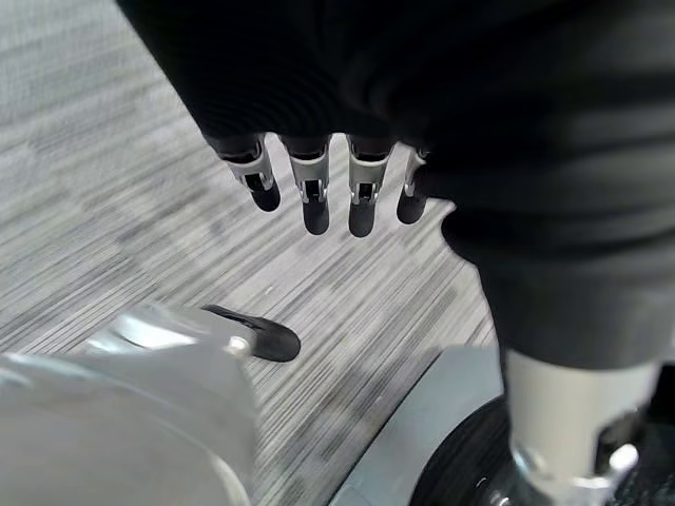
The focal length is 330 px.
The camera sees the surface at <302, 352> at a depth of 0.59 metres.
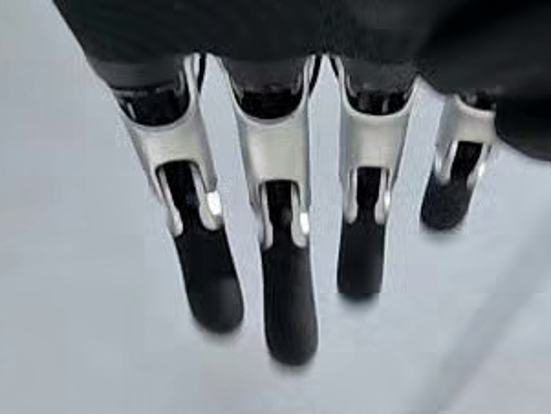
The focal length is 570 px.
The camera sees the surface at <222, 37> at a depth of 0.07 metres.
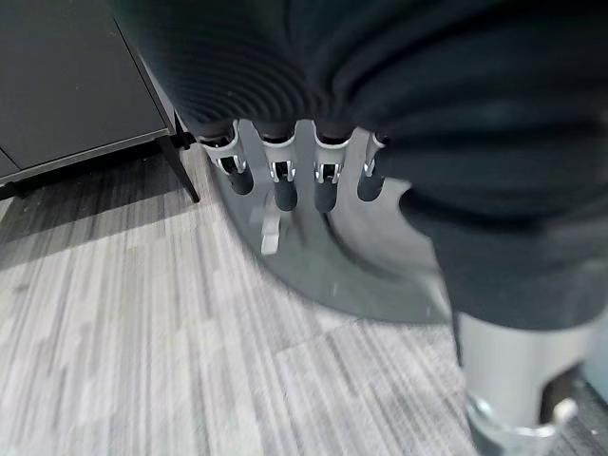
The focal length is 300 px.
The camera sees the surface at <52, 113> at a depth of 0.60 metres.
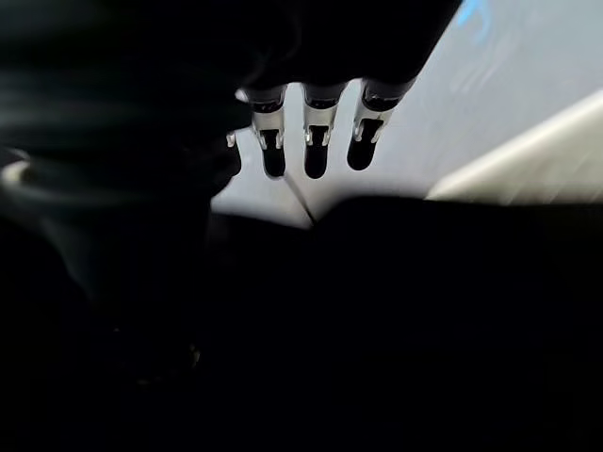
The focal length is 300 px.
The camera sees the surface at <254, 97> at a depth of 0.12 metres.
